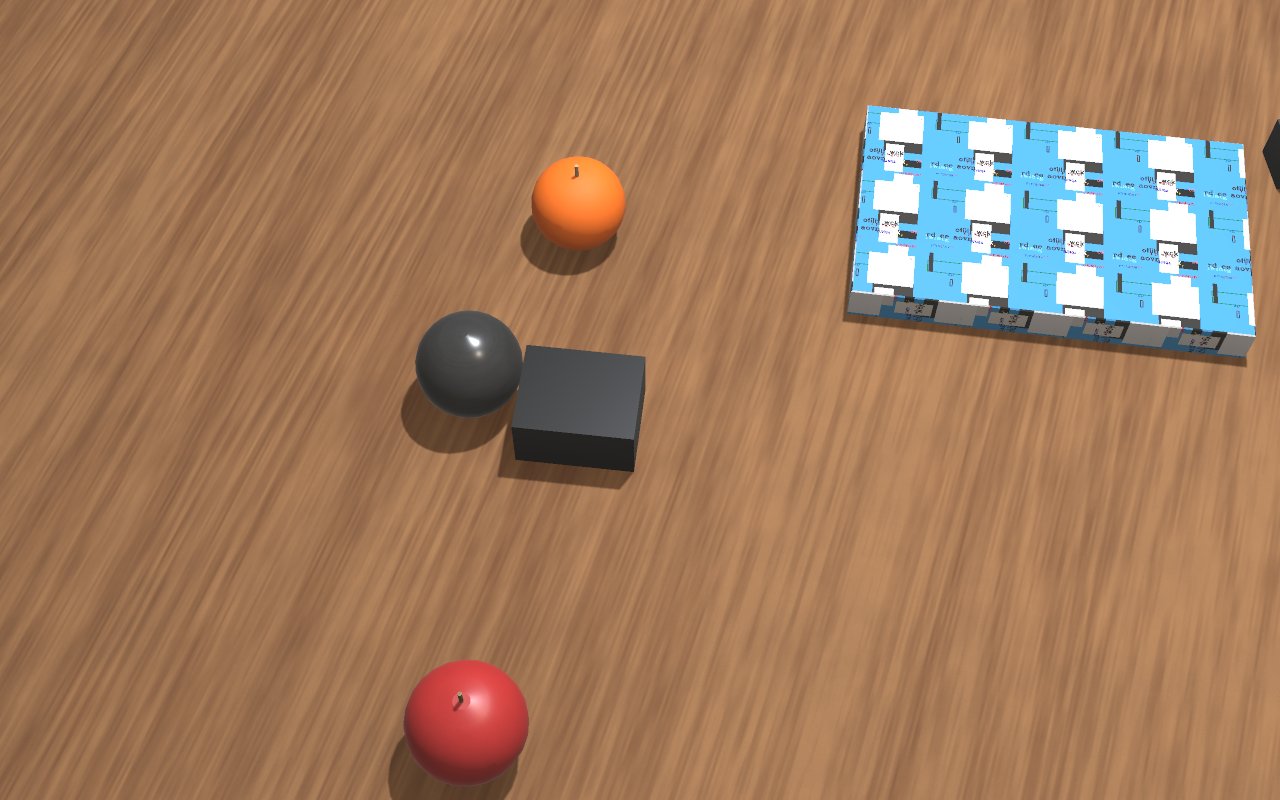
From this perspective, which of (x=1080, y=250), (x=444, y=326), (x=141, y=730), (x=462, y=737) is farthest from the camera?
(x=1080, y=250)

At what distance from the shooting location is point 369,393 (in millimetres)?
1076

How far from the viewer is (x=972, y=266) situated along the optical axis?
1.096 meters

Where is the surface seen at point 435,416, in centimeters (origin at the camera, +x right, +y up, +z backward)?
(-12.9, -1.0, -106.7)

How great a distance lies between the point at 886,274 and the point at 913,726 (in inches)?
11.78

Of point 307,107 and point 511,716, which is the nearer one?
point 511,716

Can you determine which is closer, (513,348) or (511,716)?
(511,716)

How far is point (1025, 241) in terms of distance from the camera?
110.7 cm

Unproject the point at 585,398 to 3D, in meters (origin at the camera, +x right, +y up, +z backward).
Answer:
(-0.033, 0.001, -1.027)

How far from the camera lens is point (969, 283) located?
1.089 meters

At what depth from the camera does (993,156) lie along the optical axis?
1.145 metres

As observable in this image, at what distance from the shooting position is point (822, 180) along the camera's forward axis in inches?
45.98

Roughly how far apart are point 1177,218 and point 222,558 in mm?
652

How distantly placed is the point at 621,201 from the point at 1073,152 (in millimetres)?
312

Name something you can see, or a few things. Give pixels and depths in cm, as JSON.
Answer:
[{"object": "block", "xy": [579, 408], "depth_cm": 102.3}, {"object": "ball", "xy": [469, 364], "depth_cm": 101.5}]

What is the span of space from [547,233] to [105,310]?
29.5cm

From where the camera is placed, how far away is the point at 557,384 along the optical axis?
3.387ft

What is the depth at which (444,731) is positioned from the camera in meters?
0.894
